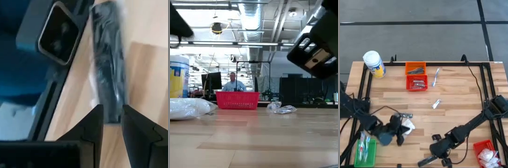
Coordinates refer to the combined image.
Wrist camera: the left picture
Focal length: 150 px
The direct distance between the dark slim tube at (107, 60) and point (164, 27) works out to six centimetres.
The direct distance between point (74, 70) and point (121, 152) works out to nine centimetres.
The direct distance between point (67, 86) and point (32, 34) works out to six centimetres.
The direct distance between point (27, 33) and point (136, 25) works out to ten centimetres.
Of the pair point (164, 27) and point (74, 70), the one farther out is point (74, 70).
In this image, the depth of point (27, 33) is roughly twelve centimetres.
